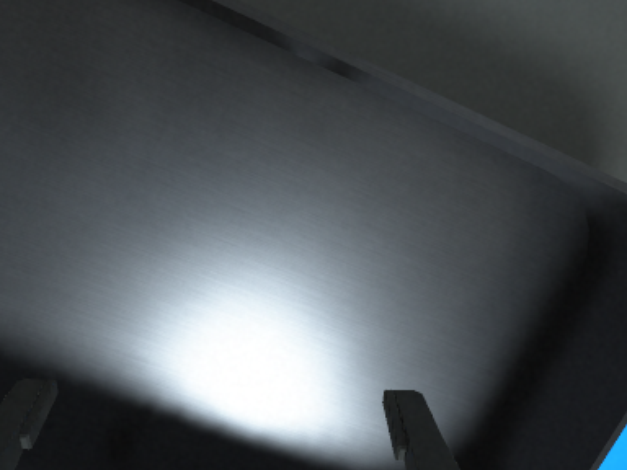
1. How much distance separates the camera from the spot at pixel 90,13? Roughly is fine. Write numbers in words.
sixteen centimetres
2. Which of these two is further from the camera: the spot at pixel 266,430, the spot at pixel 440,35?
the spot at pixel 266,430
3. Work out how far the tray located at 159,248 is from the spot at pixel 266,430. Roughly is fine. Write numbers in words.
eight centimetres
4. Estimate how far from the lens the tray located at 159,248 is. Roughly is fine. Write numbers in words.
nineteen centimetres
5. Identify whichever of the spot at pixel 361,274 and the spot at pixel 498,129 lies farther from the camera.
the spot at pixel 361,274
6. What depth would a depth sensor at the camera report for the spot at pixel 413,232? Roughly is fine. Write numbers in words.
twenty centimetres
